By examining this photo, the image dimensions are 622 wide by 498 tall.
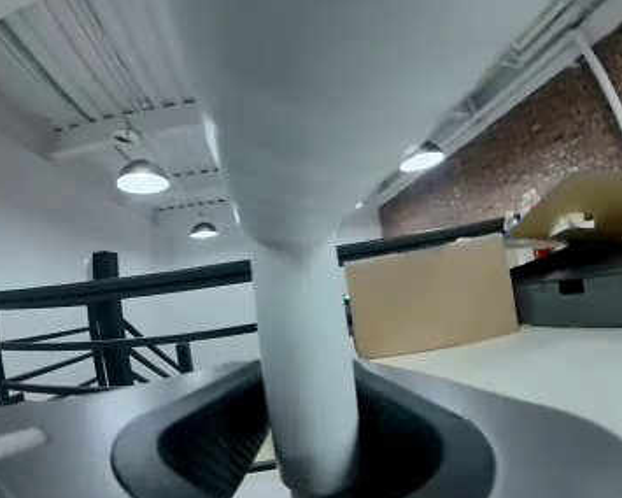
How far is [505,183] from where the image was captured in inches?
116.36

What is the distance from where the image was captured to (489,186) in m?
3.233

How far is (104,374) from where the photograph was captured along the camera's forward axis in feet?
4.918

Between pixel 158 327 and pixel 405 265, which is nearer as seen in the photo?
pixel 405 265

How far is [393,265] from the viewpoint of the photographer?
33.5 cm

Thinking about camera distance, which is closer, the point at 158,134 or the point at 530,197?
the point at 530,197

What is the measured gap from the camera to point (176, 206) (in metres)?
5.629

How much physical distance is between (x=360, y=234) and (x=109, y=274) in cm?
541.5

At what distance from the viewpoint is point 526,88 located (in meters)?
2.225

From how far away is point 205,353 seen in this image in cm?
494.9

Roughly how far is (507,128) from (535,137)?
0.435m

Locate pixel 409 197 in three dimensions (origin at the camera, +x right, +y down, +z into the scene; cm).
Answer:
(208.6, -108.1, 533.9)

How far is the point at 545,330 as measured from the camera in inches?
10.24

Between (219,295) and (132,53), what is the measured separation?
4494mm

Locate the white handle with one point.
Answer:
[289,227]

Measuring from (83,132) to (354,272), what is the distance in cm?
365.2

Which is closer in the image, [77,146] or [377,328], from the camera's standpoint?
[377,328]

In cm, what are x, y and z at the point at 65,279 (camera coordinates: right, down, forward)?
(-302.9, 43.3, 256.9)
